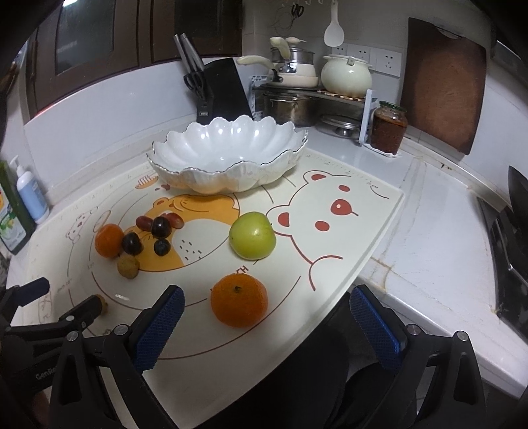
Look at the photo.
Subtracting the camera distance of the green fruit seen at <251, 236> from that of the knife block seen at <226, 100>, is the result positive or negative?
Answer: positive
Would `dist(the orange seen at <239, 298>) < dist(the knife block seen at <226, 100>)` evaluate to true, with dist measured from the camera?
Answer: yes
